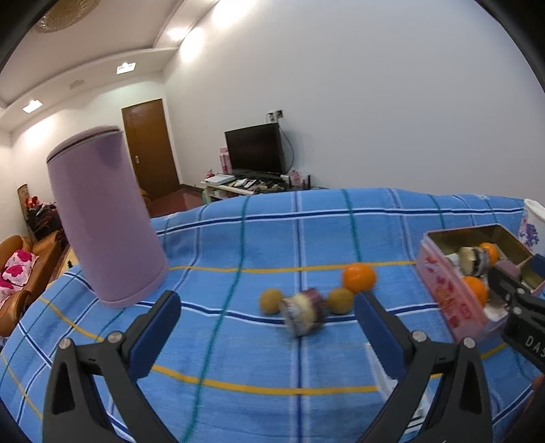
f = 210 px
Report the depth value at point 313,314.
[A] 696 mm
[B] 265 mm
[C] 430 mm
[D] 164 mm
D
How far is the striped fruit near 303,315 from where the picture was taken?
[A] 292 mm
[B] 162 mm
B
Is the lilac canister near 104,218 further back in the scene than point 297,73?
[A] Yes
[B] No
B
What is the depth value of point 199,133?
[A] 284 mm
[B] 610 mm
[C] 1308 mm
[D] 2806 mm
D
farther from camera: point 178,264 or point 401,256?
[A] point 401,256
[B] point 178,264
B
